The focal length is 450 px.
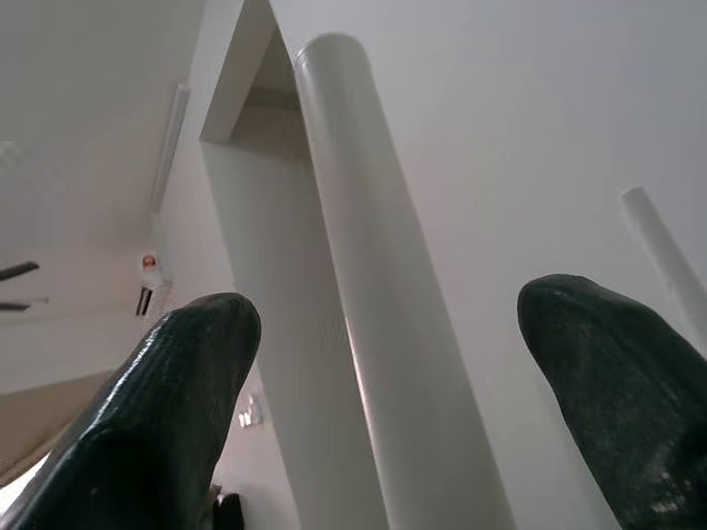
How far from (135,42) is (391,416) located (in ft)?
3.708

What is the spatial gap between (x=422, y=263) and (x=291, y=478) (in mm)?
856

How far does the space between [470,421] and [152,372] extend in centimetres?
5.9

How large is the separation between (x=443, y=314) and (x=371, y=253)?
0.073 feet

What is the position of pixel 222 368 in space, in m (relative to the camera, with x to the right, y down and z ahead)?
(-0.023, 0.020, 0.078)

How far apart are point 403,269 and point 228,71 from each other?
0.919 meters

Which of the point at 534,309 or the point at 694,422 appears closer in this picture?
the point at 694,422

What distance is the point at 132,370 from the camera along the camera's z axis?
62 mm

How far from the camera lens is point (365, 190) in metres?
0.110

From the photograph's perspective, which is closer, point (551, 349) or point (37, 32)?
point (551, 349)

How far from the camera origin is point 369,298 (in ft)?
0.327

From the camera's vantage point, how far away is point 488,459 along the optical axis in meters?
0.086

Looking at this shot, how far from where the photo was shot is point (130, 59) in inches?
39.51

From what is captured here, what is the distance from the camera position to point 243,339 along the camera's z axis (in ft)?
0.301

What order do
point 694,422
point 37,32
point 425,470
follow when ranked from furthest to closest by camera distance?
point 37,32
point 425,470
point 694,422

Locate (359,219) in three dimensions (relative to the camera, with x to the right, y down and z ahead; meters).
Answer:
(0.002, -0.009, 0.108)

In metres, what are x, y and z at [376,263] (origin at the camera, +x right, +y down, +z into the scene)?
(0.006, 0.001, 0.104)

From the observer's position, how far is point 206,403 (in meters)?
0.072

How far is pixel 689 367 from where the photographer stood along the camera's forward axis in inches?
2.39

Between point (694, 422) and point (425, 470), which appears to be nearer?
point (694, 422)

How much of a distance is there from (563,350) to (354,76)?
0.298ft

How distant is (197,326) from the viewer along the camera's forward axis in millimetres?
72

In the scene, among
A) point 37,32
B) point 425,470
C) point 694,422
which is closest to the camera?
point 694,422
